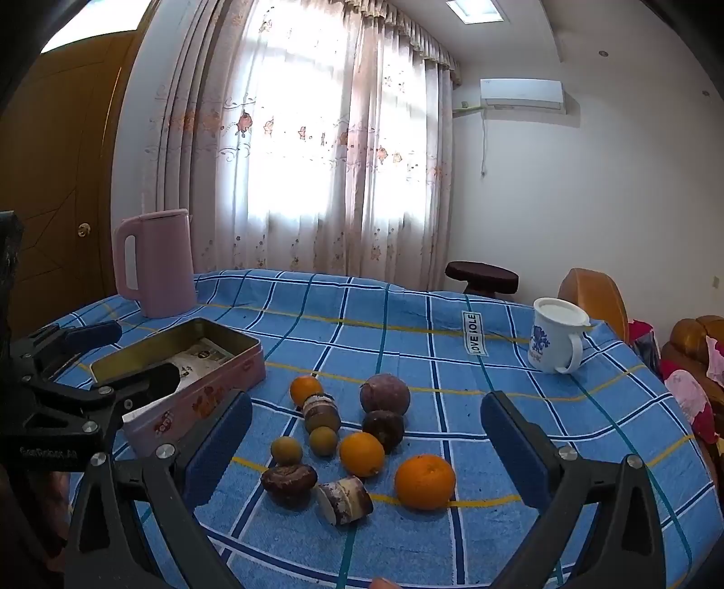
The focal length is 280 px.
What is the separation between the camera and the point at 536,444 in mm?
67

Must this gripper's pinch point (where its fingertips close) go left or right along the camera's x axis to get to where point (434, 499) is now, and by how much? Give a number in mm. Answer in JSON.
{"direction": "right", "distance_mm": 48}

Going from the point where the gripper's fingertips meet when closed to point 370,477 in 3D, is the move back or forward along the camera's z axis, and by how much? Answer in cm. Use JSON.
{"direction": "forward", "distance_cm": 7.2}

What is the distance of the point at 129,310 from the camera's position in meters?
0.45

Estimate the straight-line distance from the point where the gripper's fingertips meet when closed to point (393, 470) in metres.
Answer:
0.13

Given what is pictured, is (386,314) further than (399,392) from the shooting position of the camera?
Yes

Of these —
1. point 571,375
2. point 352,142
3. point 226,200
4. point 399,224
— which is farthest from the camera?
point 399,224

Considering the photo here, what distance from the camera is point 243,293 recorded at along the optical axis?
0.54m

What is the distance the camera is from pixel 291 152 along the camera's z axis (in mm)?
1191

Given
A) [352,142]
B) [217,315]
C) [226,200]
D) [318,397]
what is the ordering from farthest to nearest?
[352,142] > [226,200] > [217,315] > [318,397]

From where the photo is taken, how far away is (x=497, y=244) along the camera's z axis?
2.28 metres

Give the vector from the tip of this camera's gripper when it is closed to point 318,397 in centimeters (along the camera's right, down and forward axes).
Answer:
(-4.5, 4.5, 12.5)

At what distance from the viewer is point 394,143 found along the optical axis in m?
1.71

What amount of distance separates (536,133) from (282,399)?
2.74 metres

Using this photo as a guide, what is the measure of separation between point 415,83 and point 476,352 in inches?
89.17

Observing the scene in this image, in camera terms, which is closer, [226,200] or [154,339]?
[154,339]

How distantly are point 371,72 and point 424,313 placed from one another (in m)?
1.75

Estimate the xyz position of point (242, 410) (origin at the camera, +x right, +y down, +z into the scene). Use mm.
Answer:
(-49, 39, 98)

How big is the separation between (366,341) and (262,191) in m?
1.06

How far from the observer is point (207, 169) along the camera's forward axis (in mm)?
915

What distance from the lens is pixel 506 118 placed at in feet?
6.09

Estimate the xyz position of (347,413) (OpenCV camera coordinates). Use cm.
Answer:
(-1.8, 10.6, 27.7)

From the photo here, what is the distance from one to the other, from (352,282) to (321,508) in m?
0.42

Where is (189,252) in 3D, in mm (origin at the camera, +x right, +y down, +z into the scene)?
(-371, -127, 495)

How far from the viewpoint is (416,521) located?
6.26 inches

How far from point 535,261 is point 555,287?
29.8cm

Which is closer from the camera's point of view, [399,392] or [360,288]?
[399,392]
